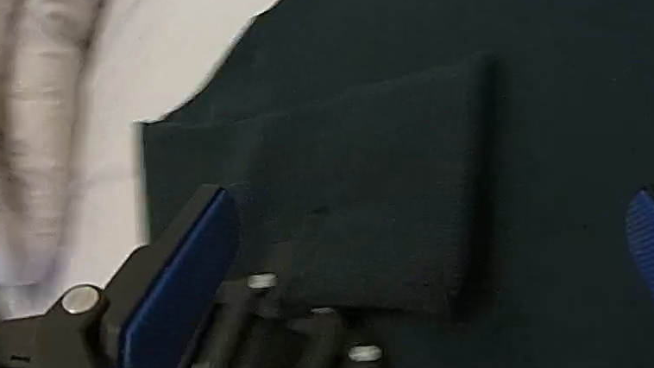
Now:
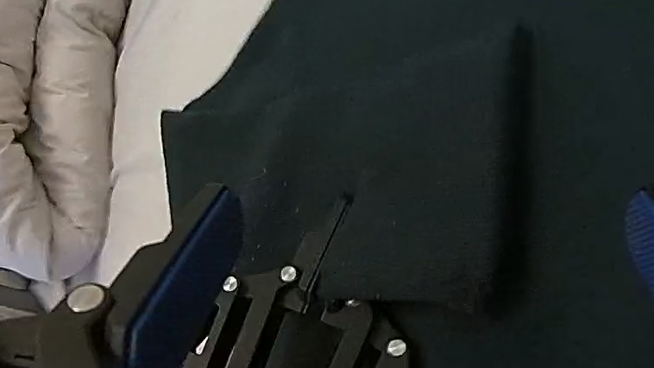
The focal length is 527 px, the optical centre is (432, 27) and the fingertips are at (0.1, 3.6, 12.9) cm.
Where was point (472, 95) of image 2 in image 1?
[446, 115]
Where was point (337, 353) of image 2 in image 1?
[304, 358]
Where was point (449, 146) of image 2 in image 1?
[424, 161]
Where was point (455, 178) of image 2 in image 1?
[429, 191]
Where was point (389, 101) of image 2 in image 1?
[366, 119]
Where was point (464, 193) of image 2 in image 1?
[437, 204]
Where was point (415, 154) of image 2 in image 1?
[390, 169]
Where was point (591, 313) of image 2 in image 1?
[554, 317]
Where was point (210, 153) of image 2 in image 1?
[187, 163]
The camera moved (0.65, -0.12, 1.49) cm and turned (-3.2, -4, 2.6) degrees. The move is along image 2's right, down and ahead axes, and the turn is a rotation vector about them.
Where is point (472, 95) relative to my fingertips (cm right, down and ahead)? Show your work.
In image 1: (446, 115)
Lens distortion: small
Without the rotation = (446, 115) rotated by (3.2, 4, -2.6) degrees = (486, 84)
Shift in x = 486 - 472 = 14 px
Pixels from centre = 486 - 432 = 54 px
Depth = (focal length × move right - pixels from centre × move ahead) / shift = (527 × 0.65 - 54 × 1.49) / 14 = (342.55 - 80.46) / 14 = 262.09 / 14 = 18.7 cm
Right of the camera = (x - centre x) × depth / focal length = (472 - 432) × 18.7 / 527 = 1.4 cm
Down from the camera = (y - centre y) × depth / focal length = (95 - 27) × 18.7 / 527 = 2.4 cm
From the fingertips = (right, down, depth) - fingertips = (1.4, 2.4, 18.7) - (0.1, 3.6, 12.9) = (1.3, -1.2, 5.8) cm
Between the fingers? no
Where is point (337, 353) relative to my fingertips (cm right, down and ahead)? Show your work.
In image 1: (304, 358)
Lens distortion: too large to triangulate
Depth ≈ 15.8 cm
Right of the camera ≈ -3.3 cm
Down from the camera ≈ 11.5 cm
From the fingertips = (right, down, depth) - fingertips = (-3.3, 11.5, 15.8) - (0.1, 3.6, 12.9) = (-3.4, 7.9, 2.9) cm
Between the fingers? no
